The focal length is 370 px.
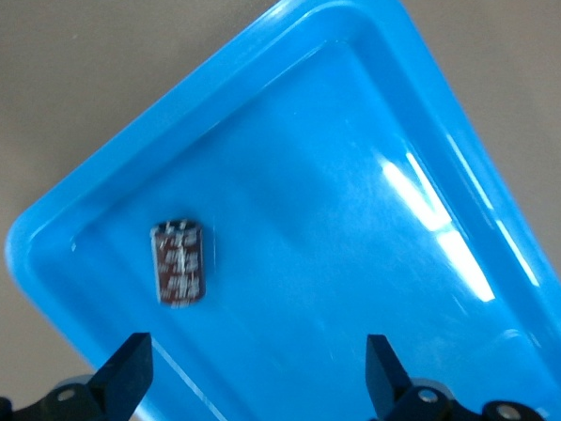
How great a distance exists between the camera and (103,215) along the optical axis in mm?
233

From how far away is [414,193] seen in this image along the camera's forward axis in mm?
214

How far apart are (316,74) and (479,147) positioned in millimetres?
92

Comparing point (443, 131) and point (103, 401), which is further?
point (443, 131)

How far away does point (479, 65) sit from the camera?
7.70 inches

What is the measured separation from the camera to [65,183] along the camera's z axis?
19.8 cm

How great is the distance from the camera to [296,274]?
23.4 cm

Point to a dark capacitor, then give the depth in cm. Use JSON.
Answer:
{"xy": [178, 261], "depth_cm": 20.7}

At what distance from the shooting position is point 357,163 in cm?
21.2

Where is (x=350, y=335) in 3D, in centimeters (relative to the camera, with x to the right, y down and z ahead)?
(4.7, 8.4, 24.3)

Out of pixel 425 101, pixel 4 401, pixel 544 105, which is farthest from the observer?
pixel 544 105

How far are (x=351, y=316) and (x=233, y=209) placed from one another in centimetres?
10.5

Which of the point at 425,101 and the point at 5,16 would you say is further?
the point at 5,16

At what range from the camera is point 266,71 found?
0.626 ft

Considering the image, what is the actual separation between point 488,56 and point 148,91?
18.9 centimetres

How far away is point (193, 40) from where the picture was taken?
8.01 inches

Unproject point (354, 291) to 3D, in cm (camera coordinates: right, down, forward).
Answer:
(4.8, 5.3, 23.4)

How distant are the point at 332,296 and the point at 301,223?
0.05 m
